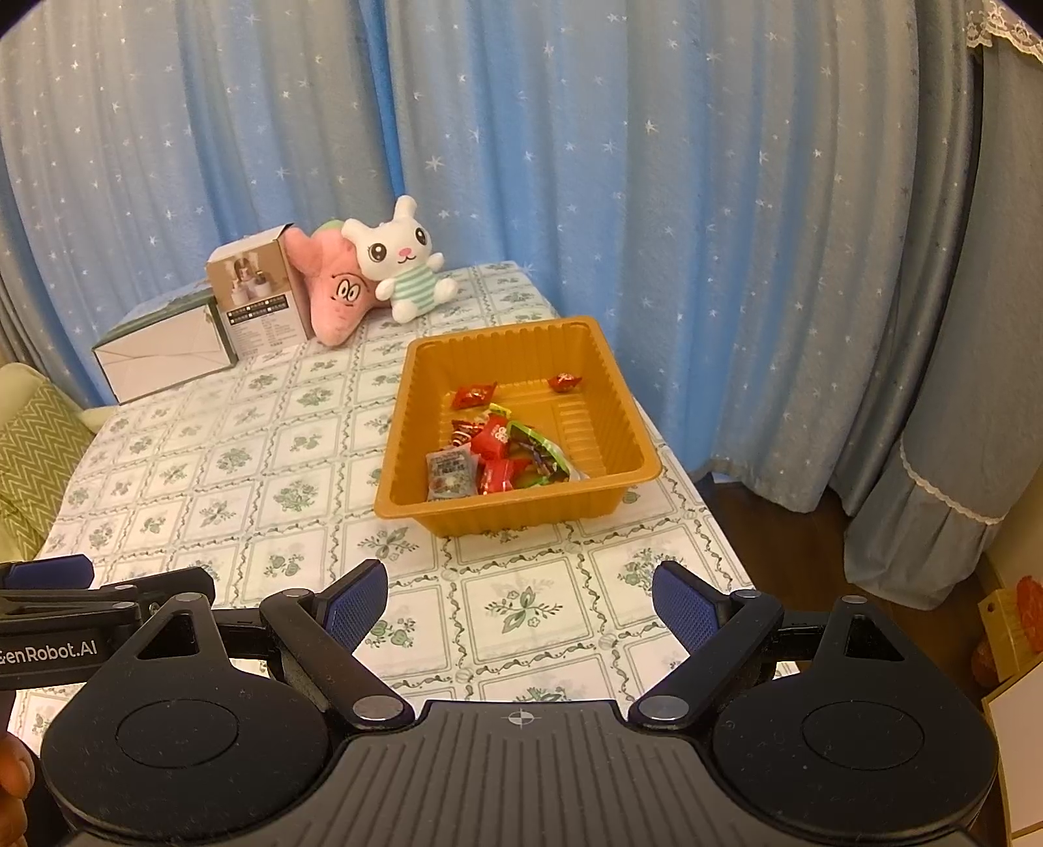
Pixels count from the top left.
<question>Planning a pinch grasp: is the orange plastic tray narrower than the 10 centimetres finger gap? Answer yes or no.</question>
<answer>no</answer>
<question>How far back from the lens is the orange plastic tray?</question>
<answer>about 48.7 centimetres</answer>
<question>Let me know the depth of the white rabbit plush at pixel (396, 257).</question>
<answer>about 66.2 centimetres</answer>
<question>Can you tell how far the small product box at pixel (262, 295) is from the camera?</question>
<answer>about 66.5 centimetres</answer>
